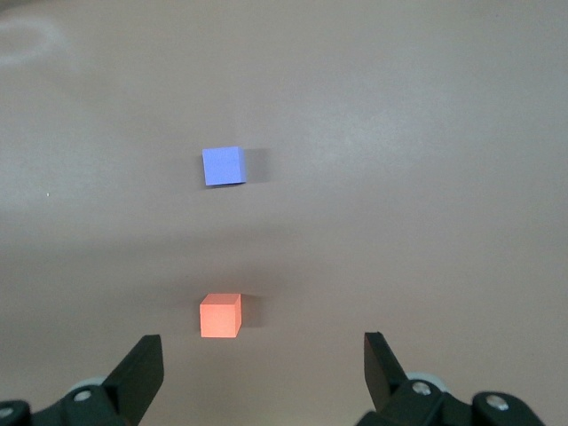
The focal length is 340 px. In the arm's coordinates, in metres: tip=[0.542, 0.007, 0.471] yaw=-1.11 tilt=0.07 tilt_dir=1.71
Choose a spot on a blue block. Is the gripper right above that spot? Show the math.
Blue block: at (224, 163)
Going straight down, the gripper lands at: (294, 222)
Offset right in the picture ≈ -0.111 m
Offset up in the picture ≈ 0.105 m
Picture right, in the arm's axes = (cos(yaw), sin(yaw)) = (cos(-1.11), sin(-1.11)) = (0.445, -0.896)
Picture up, in the arm's axes = (-sin(yaw), cos(yaw)) = (0.896, 0.445)
Move = offset right * picture right + offset up * picture up = -0.111 * (0.445, -0.896) + 0.105 * (0.896, 0.445) = (0.045, 0.146) m
Goal = tip + move = (0.542, 0.007) + (0.045, 0.146) = (0.587, 0.153) m
Distance to move = sqrt(0.045^2 + 0.146^2) = 0.153 m
Lined up (within 0.02 m)? 0.153 >= 0.02, so no
